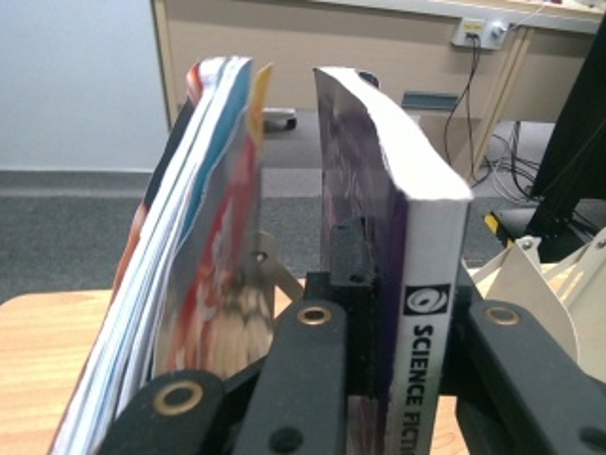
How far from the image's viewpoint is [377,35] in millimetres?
1305

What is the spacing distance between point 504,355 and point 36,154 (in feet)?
5.68

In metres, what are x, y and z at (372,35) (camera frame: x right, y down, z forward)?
(0.224, -0.619, 1.304)

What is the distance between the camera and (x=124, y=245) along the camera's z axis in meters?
1.37

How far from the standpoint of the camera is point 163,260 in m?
0.08

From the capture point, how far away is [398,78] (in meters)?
1.41

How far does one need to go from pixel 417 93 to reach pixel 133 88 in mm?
959

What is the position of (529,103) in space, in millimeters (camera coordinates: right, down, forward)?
(882, -484, 1520)

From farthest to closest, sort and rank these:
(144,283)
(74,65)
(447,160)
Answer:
1. (447,160)
2. (74,65)
3. (144,283)

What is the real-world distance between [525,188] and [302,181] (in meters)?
1.03

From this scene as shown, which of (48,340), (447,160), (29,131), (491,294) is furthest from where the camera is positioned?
(447,160)

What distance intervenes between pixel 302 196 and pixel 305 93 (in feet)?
1.29

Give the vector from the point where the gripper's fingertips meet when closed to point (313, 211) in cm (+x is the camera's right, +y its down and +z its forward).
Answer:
(2.3, -6.8, 145.1)

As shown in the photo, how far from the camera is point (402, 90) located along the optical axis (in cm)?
144.3

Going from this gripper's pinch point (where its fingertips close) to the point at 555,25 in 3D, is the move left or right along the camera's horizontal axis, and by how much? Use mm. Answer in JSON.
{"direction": "right", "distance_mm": 838}

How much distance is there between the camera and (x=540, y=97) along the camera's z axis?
150.6 centimetres

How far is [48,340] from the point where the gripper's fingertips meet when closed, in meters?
0.37

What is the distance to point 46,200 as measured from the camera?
1.52 metres

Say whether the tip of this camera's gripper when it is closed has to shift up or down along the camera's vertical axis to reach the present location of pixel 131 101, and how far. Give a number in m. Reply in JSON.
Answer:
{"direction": "up", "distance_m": 0.416}

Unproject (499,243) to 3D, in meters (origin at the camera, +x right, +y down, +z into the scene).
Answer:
(0.764, 0.063, 1.536)

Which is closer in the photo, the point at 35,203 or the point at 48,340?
the point at 48,340

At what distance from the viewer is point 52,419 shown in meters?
0.33

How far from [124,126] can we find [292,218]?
0.65 metres

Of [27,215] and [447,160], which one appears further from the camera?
[447,160]

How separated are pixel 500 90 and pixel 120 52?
129.6 cm

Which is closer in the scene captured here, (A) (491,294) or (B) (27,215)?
(A) (491,294)

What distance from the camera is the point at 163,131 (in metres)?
1.47
